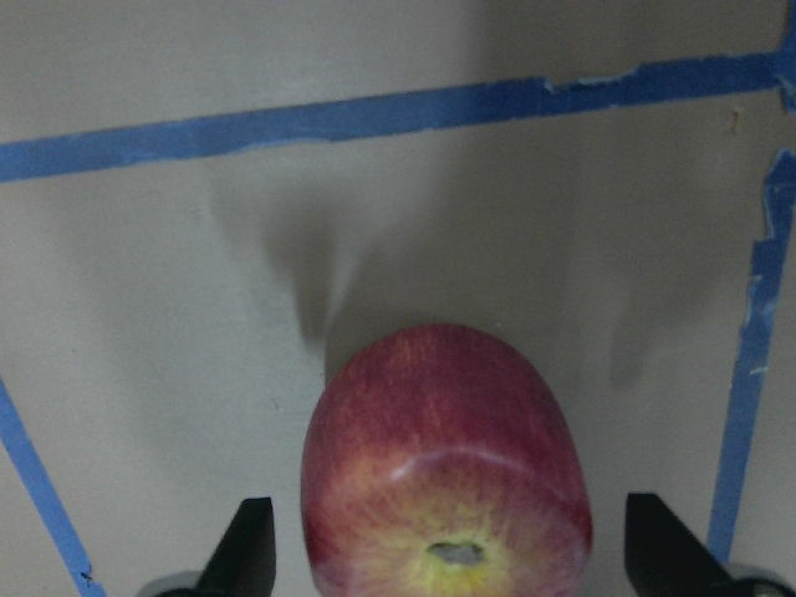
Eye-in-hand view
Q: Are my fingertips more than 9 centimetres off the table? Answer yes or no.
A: No.
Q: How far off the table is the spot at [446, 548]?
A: 6.3 centimetres.
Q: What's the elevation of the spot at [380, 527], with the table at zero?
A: 6.4 centimetres.
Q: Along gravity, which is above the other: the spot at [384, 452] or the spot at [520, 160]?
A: The spot at [384, 452].
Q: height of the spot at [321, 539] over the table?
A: 6.0 centimetres.
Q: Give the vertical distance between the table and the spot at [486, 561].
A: 6.3 centimetres.
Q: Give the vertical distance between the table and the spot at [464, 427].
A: 5.2 centimetres.
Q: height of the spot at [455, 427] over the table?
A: 5.2 centimetres.
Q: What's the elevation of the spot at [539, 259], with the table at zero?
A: 0.0 centimetres.
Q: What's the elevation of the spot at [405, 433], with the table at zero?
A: 5.3 centimetres.
